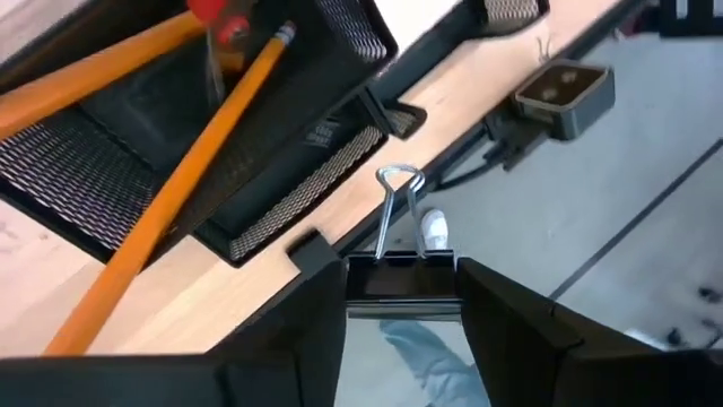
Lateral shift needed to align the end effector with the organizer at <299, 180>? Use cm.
left by 4.8 centimetres
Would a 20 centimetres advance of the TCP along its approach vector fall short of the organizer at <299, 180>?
no
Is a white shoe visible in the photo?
Yes, a white shoe is visible on the floor below.
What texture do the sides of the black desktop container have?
A perforated mesh texture
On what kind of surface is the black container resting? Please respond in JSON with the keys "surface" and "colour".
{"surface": "wooden tabletop", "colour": "light brown"}
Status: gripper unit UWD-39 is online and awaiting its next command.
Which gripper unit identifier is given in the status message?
UWD-39
